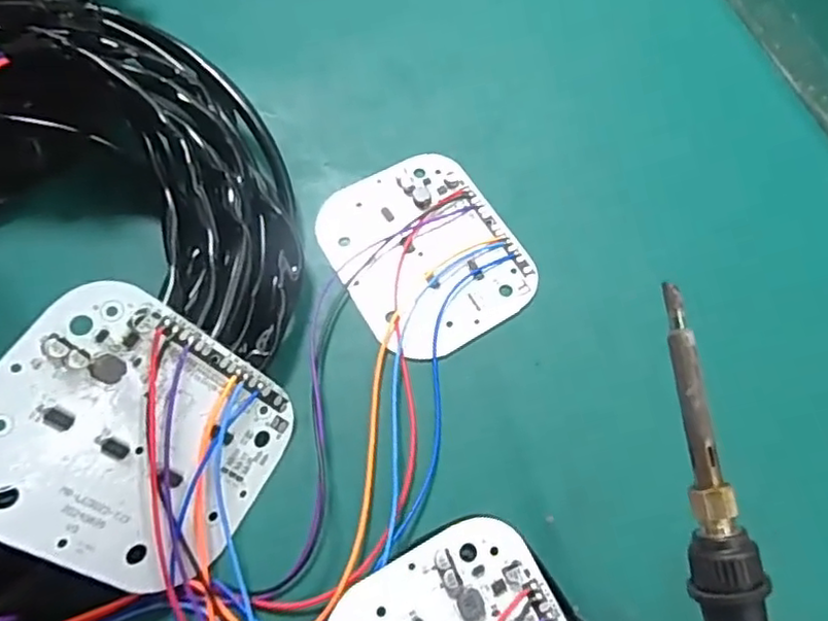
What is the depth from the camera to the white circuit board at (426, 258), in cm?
31.4
